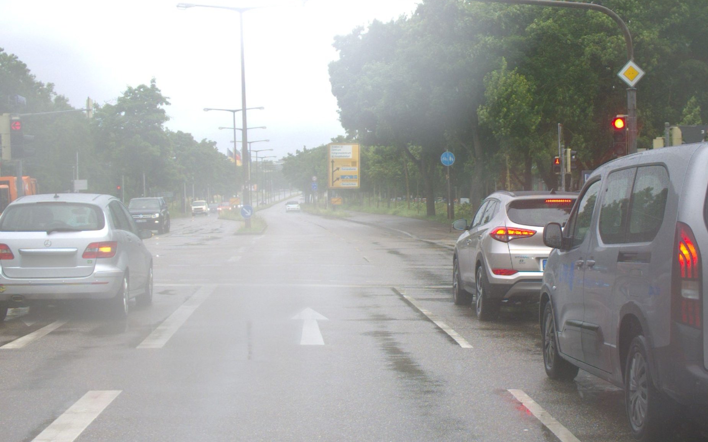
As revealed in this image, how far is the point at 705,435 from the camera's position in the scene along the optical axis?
23.4 feet

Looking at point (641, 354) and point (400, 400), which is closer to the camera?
point (641, 354)

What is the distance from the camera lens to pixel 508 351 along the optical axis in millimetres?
13179

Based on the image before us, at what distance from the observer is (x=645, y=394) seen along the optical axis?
726cm

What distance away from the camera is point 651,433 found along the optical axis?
7271 mm

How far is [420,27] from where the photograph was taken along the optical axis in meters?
72.8

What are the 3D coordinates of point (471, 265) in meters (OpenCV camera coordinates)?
(1.68, 0.63, 18.76)

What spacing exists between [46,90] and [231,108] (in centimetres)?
3324

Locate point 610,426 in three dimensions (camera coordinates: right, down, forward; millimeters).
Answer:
(1411, 1126, 7240)

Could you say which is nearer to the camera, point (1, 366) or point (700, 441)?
point (700, 441)

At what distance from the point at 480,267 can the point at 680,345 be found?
344 inches

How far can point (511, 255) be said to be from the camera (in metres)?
15.8

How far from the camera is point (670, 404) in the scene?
7192mm

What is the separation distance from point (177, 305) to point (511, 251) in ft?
17.2

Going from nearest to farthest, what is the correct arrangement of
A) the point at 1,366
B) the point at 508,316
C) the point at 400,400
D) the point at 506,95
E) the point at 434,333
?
the point at 400,400 < the point at 1,366 < the point at 434,333 < the point at 508,316 < the point at 506,95

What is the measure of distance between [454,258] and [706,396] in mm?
8808

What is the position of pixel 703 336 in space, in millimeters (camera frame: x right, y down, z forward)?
(1913, 627, 7201)

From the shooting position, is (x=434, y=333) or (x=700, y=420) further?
(x=434, y=333)

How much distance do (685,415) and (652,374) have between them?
28cm

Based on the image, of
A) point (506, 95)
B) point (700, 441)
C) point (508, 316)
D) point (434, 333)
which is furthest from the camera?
point (506, 95)

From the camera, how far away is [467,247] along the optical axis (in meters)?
15.9

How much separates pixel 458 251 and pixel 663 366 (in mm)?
8616

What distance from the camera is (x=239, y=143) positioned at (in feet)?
190
